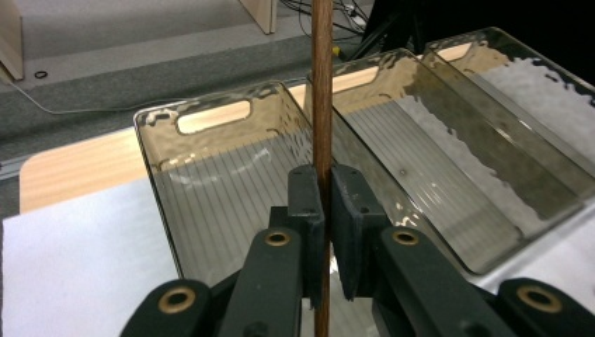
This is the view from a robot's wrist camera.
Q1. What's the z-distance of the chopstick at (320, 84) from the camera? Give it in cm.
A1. From where the picture was taken, the chopstick at (320, 84) is about 8.9 centimetres away.

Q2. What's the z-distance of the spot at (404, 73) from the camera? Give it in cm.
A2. From where the picture was taken, the spot at (404, 73) is about 41.0 centimetres away.

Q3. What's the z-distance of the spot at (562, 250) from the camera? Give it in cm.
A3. From where the picture was taken, the spot at (562, 250) is about 33.1 centimetres away.

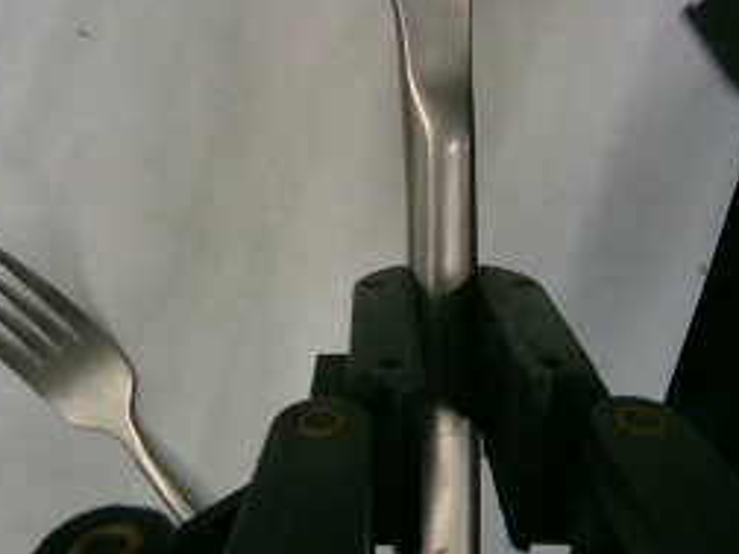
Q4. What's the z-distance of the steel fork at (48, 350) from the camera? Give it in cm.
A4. From where the picture was taken, the steel fork at (48, 350) is about 17.5 centimetres away.

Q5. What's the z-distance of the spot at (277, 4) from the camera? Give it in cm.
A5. From where the picture was taken, the spot at (277, 4) is about 18.5 centimetres away.

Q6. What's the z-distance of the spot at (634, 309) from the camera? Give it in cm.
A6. From where the picture was taken, the spot at (634, 309) is about 19.6 centimetres away.

